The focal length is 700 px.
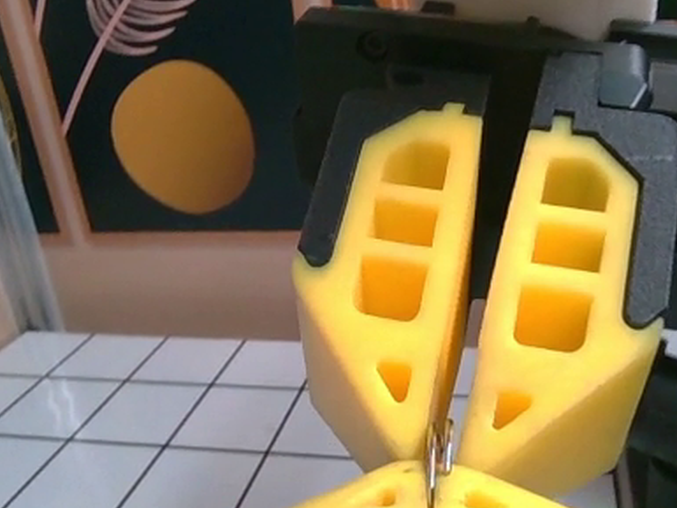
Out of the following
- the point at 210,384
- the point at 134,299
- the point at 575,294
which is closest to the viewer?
the point at 575,294

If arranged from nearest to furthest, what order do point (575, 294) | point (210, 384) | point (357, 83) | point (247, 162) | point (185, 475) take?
1. point (575, 294)
2. point (357, 83)
3. point (185, 475)
4. point (210, 384)
5. point (247, 162)

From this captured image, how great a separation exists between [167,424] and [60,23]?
1.525 ft

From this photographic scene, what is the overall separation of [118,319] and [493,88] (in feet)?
2.907

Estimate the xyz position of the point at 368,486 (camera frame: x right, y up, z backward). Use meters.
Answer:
(0.004, -0.028, -0.083)

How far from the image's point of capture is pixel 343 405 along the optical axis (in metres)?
0.107

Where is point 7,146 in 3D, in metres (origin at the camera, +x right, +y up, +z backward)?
(-0.400, 0.131, -0.889)

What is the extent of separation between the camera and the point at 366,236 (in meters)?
0.112

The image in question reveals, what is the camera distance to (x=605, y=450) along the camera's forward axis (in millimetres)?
107

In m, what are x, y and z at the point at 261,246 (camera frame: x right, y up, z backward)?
(-0.091, 0.009, -0.856)

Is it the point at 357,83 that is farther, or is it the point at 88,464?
the point at 88,464

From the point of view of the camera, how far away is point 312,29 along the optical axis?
14.1cm

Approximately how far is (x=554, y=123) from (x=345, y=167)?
37 millimetres

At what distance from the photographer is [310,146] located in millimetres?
159

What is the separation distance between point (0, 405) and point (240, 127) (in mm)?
387

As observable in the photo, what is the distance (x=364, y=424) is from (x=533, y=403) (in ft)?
0.080

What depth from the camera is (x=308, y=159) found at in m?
0.162

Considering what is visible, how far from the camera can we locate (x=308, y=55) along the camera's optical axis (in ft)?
0.474

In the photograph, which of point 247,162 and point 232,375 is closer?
point 232,375

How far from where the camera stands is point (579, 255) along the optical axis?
109mm

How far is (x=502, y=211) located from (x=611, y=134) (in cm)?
4.1

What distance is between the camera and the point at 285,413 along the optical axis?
0.685 metres

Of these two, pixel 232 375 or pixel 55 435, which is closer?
pixel 55 435
